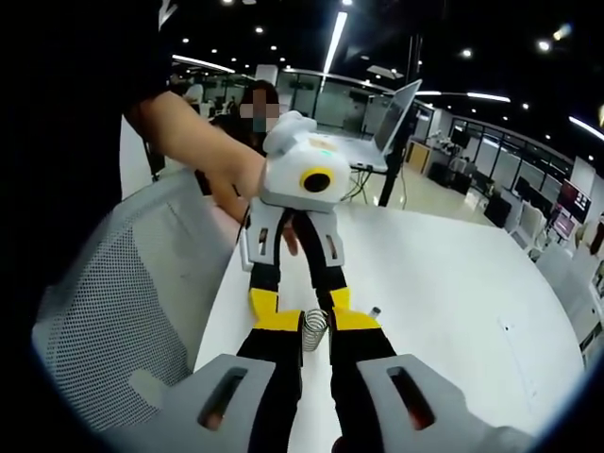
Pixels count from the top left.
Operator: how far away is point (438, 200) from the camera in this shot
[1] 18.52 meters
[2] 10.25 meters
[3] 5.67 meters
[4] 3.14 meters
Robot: 4
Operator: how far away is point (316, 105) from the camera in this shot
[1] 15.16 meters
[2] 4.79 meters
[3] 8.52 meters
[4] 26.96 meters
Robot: 2
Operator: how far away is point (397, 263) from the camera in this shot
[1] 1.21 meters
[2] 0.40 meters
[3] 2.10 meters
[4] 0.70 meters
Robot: 2
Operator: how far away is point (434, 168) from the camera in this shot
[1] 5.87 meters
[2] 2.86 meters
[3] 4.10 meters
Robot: 3
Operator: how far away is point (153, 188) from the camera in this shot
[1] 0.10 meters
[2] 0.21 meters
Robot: 2
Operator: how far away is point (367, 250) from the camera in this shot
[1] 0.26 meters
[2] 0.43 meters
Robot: 2
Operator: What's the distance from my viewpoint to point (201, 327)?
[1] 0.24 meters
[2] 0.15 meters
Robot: 1
